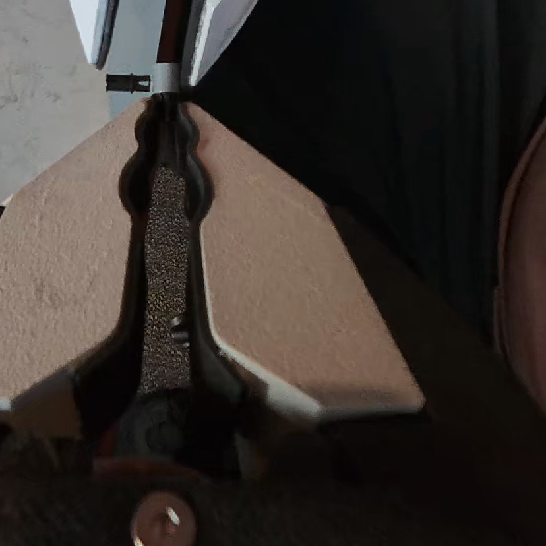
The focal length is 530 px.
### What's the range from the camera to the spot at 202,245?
about 8.8 cm

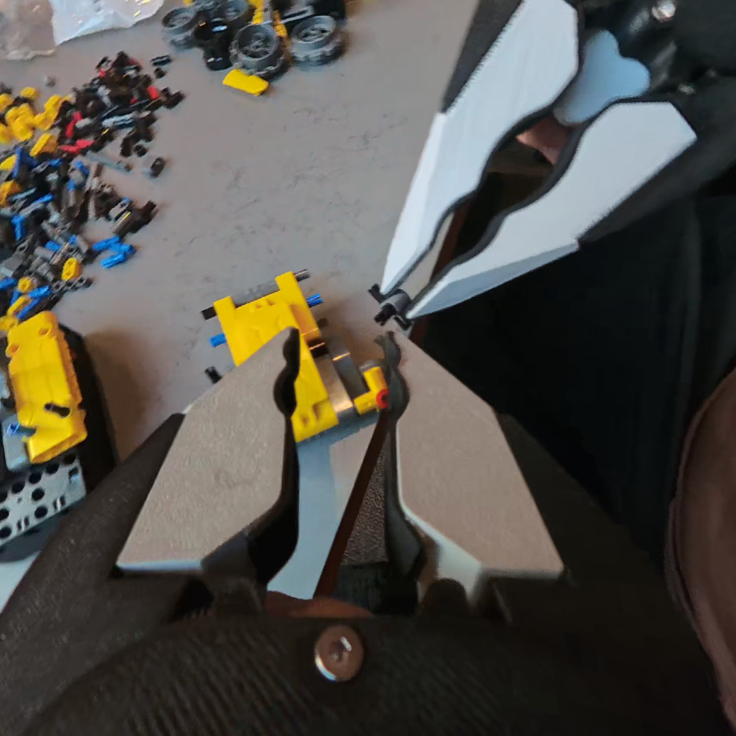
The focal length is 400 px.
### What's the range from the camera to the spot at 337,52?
about 29.0 cm

